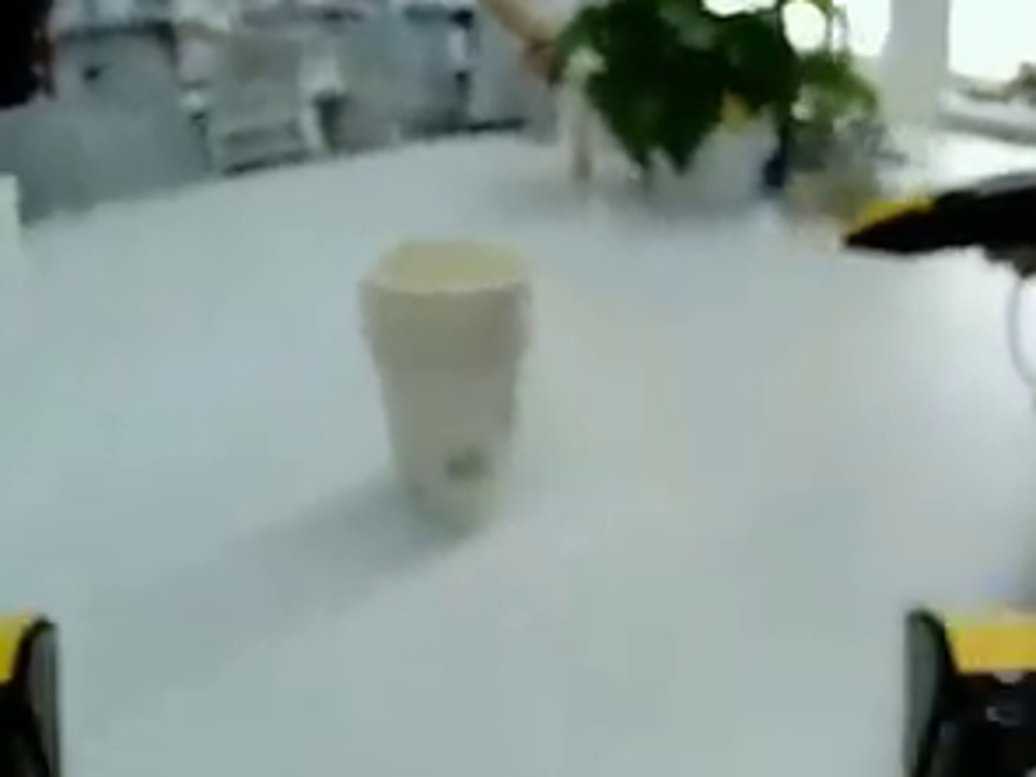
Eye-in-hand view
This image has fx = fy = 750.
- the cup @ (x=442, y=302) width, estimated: 5.4 cm
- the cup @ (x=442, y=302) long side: 12.2 cm
